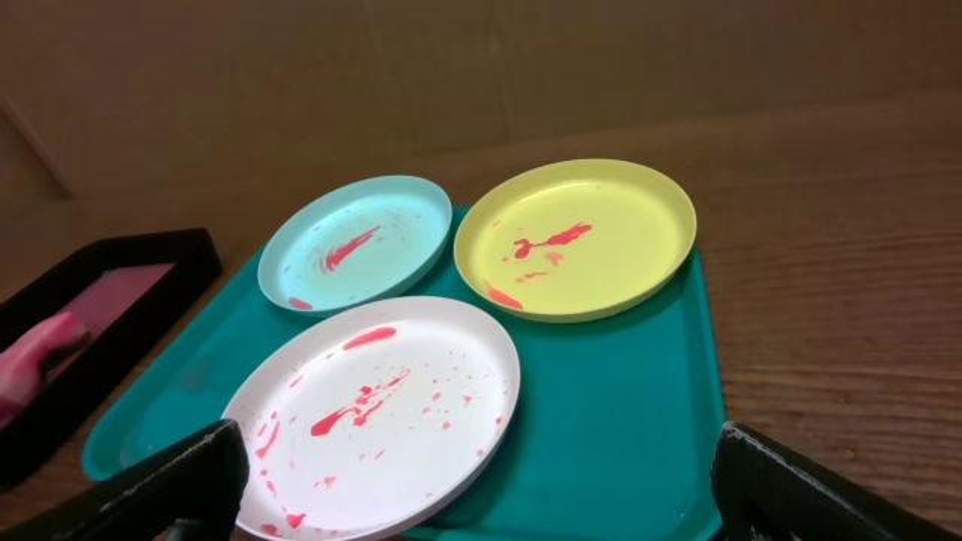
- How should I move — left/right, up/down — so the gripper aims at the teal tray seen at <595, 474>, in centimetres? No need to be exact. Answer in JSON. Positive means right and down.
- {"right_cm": 6, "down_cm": 13}
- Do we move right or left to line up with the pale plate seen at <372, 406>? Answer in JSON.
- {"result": "left"}
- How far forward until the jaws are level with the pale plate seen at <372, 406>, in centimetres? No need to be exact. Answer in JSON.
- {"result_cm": 17}
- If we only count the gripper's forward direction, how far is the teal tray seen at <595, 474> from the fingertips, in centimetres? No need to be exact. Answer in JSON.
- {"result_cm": 11}
